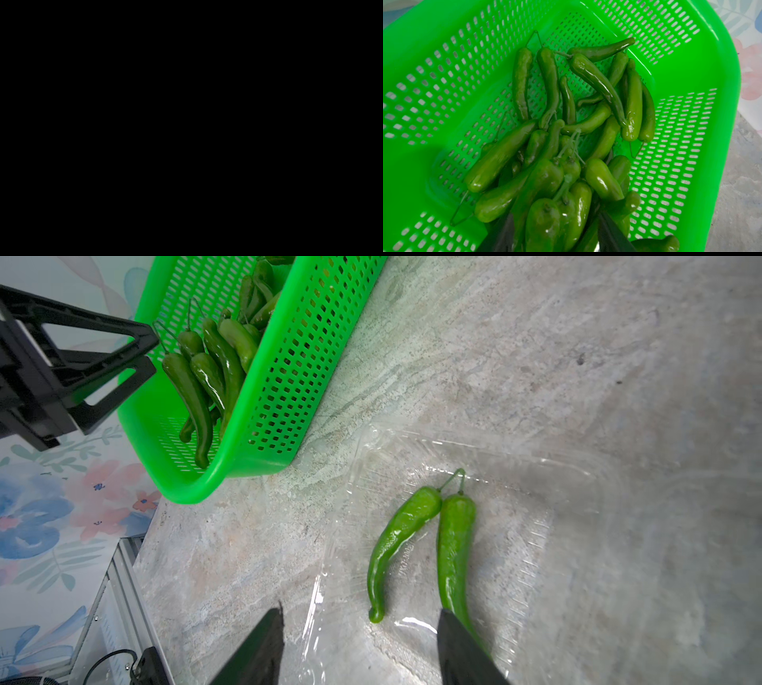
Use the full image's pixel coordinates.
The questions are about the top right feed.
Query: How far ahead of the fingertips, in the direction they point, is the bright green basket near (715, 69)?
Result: 6.4in.
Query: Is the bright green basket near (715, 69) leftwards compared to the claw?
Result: No.
